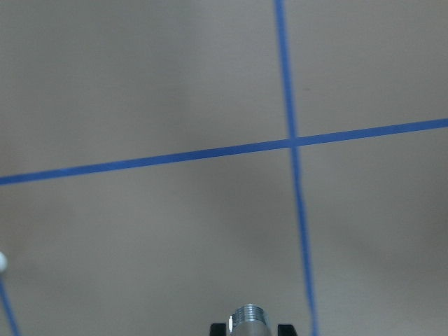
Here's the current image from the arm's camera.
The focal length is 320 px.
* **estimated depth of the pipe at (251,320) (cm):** 15.9
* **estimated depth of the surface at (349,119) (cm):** 36.7
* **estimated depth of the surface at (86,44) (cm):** 34.9
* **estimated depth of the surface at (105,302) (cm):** 42.3
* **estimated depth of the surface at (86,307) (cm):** 42.5
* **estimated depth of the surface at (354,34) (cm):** 34.5
